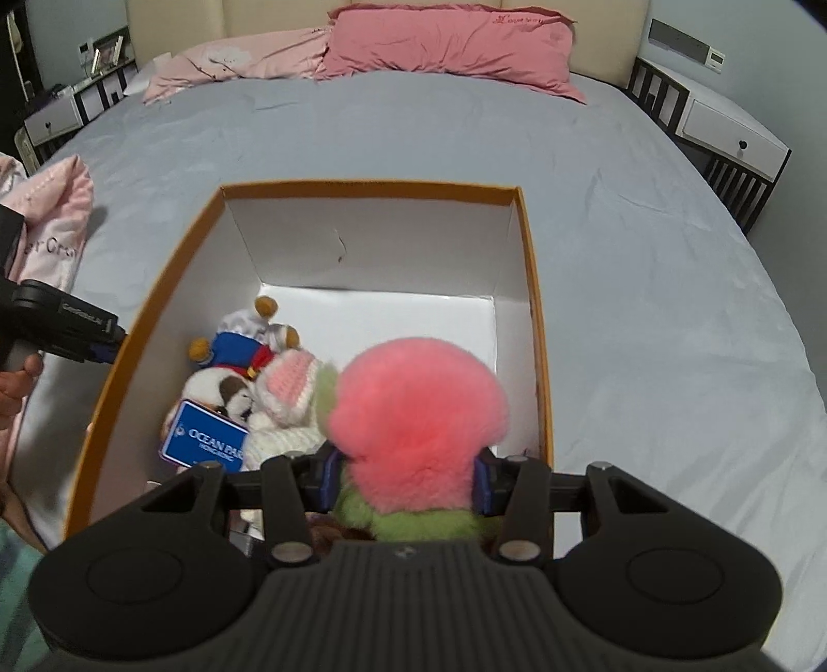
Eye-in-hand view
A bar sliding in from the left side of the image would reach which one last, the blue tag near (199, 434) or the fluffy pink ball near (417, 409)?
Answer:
The fluffy pink ball.
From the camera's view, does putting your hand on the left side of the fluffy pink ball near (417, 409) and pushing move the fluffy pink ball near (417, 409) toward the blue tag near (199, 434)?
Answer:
No.
